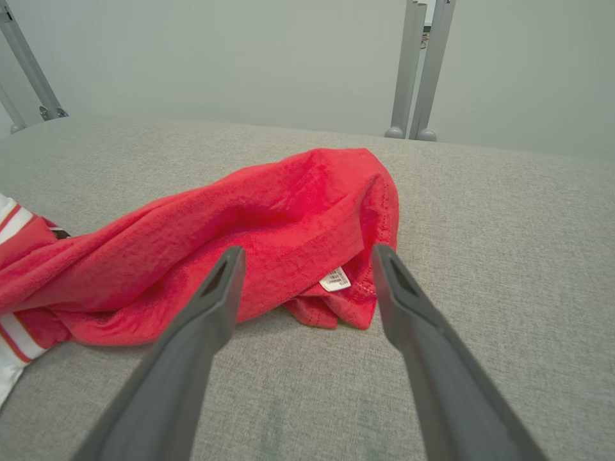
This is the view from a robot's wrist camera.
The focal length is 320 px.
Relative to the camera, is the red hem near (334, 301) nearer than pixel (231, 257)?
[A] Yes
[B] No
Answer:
B
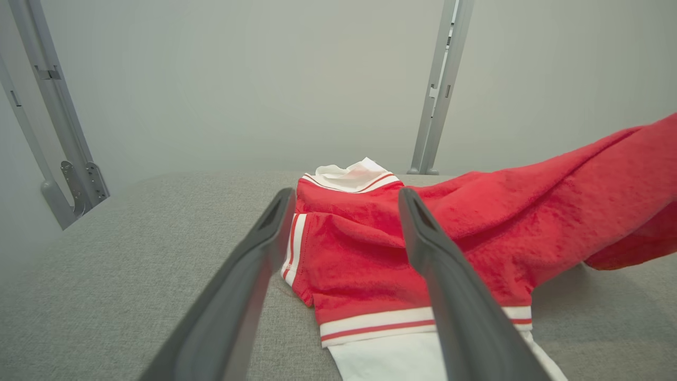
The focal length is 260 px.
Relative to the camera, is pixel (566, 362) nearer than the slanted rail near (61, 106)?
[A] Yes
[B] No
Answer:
A
